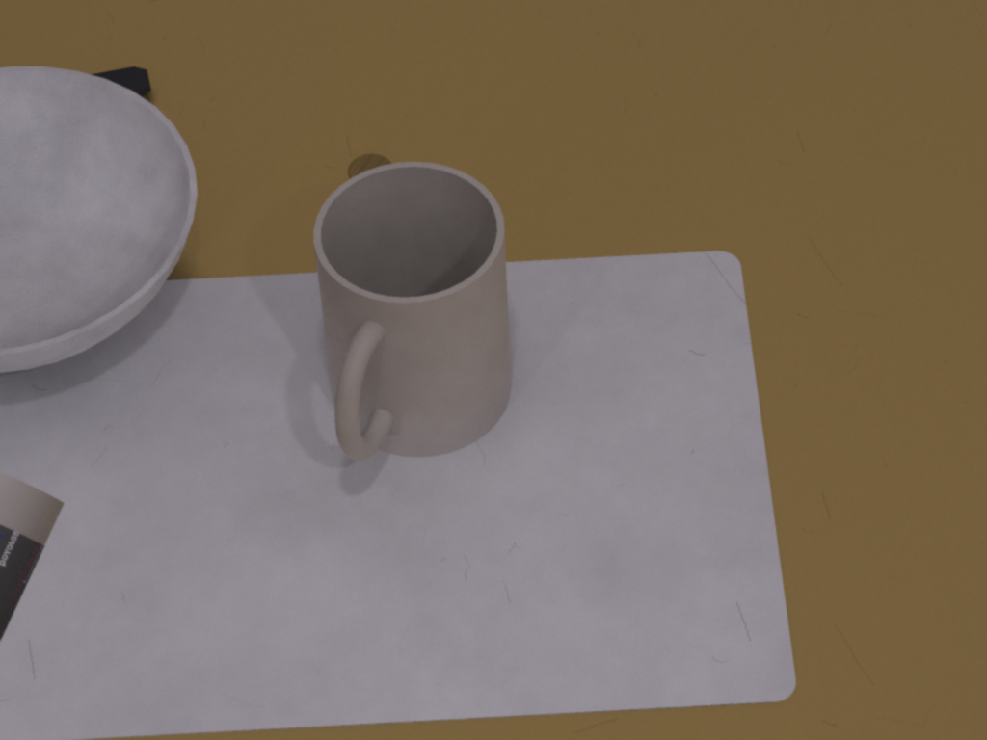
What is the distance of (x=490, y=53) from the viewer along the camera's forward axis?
1364 millimetres

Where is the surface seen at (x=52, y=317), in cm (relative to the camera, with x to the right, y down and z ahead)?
(-20.0, -2.4, 125.7)

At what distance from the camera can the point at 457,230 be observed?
3.928 ft

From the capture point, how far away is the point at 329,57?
1.366m

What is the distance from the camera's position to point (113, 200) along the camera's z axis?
4.235ft

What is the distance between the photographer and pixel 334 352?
1180mm

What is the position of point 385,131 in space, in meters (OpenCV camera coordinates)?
(-0.052, -0.115, 1.332)

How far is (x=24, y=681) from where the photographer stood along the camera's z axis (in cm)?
113.6

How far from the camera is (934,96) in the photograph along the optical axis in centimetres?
133.5

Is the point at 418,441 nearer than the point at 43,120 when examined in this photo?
Yes

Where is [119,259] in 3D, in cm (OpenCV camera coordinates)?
(-17.2, -5.1, 127.6)

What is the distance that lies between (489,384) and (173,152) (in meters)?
0.193

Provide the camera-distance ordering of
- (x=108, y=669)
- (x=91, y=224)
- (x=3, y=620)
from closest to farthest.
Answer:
(x=3, y=620)
(x=108, y=669)
(x=91, y=224)

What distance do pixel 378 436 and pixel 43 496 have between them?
1.039ft

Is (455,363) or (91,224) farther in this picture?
(91,224)

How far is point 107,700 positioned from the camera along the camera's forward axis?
3.703 ft

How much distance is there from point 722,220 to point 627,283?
0.060m

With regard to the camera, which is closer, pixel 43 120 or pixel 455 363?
pixel 455 363

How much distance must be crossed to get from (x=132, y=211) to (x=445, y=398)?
0.201m

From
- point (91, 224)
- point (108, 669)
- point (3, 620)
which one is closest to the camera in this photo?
point (3, 620)

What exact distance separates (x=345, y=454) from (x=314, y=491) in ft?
0.140

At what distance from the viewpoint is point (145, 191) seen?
1.281 metres

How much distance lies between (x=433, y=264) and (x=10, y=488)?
1.266 feet
